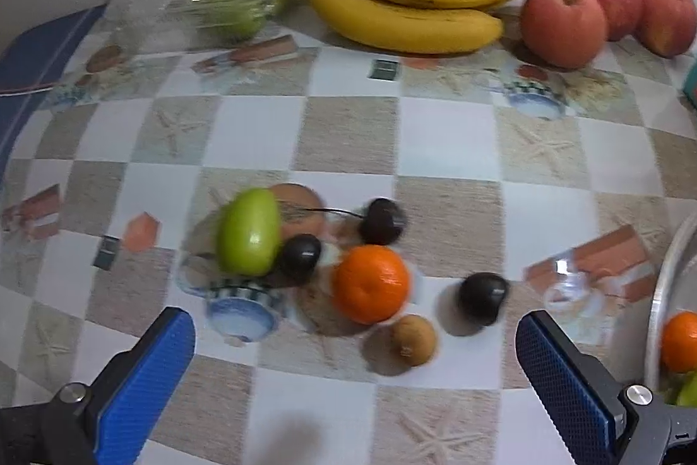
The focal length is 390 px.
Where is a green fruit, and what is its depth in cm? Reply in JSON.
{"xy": [249, 230], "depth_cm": 19.9}
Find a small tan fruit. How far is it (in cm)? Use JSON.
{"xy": [412, 340], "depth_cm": 17.4}
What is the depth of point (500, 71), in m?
0.274
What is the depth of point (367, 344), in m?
0.197
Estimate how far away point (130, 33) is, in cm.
31.1
